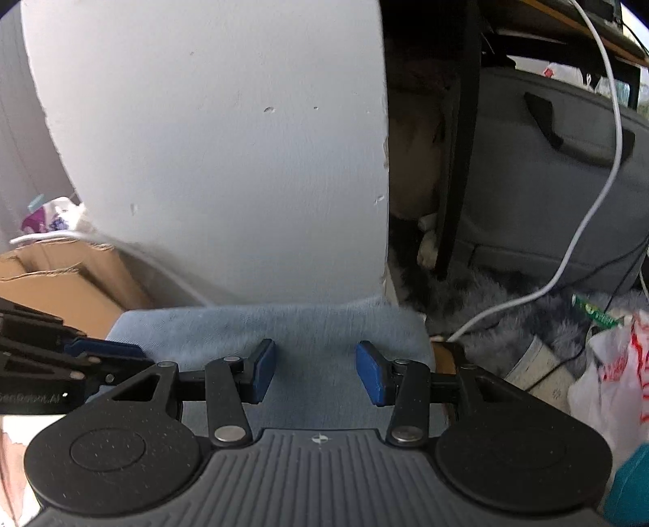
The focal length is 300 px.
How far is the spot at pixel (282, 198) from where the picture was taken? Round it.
about 0.18 metres

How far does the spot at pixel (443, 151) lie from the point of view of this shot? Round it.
about 0.37 metres

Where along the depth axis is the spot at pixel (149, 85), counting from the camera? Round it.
about 0.13 metres

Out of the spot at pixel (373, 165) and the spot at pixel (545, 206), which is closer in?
the spot at pixel (373, 165)

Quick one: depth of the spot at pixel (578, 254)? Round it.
about 0.33 metres

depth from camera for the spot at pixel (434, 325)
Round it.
about 0.36 metres

